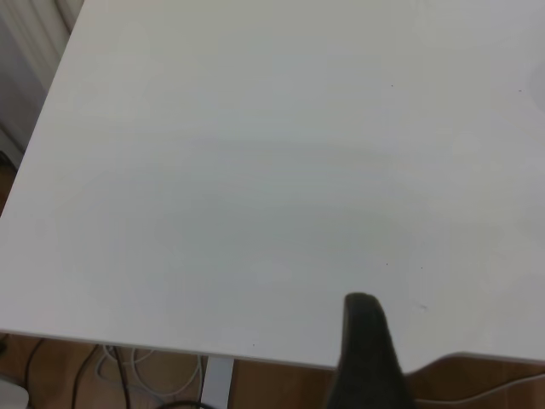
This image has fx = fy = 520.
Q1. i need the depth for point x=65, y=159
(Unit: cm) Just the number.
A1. 56.7

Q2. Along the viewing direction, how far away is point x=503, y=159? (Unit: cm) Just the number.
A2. 54.2

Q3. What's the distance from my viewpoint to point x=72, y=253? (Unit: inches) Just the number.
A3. 20.3

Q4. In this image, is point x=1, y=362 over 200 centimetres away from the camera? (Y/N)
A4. N

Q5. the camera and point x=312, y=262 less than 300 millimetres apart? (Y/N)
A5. N

